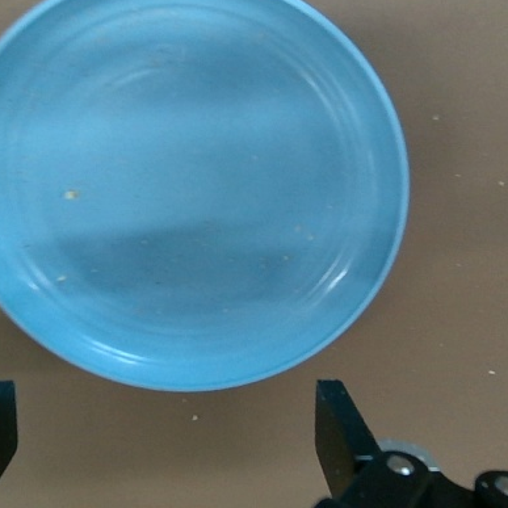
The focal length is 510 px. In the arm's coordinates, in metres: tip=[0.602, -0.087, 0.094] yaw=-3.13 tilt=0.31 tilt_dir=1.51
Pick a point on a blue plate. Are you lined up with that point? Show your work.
Blue plate: at (180, 173)
Where the gripper would land: (182, 249)
Gap right in the image ≈ 0.000 m
Gap up in the image ≈ 0.040 m
Image right, in the arm's axes = (cos(yaw), sin(yaw)) = (cos(-3.13), sin(-3.13)) = (-1.000, -0.012)
Image up, in the arm's axes = (-sin(yaw), cos(yaw)) = (0.012, -1.000)
Move = gap right × image right + gap up × image up = 0.000 × (-1.000, -0.012) + 0.040 × (0.012, -1.000) = (0.000, -0.040) m
Target = tip + move = (0.602, -0.087) + (0.000, -0.040) = (0.602, -0.127) m
Distance to move = √(0.000² + (-0.040)²) = 0.040 m
Lined up (within 0.02 m)? 0.040 ≥ 0.02, so no
